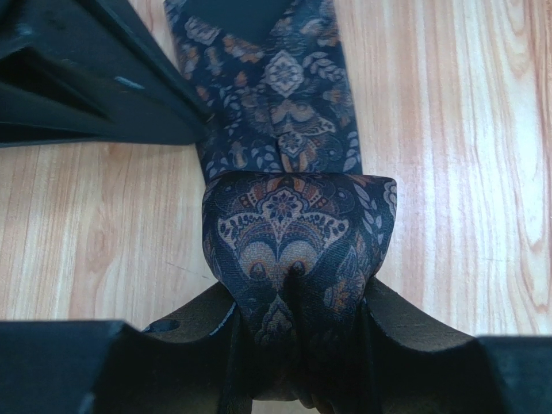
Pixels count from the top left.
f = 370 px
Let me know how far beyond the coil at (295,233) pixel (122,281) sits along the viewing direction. By about 6cm.
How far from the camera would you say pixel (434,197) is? About 15cm from the camera.
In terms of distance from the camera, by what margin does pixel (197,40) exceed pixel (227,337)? 10cm, approximately.
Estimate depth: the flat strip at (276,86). 16cm from the camera.
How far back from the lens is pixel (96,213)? It's about 17cm away.
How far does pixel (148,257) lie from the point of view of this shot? Estimated at 17cm.
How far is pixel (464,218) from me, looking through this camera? Pixel (464,218) sits about 15cm away.
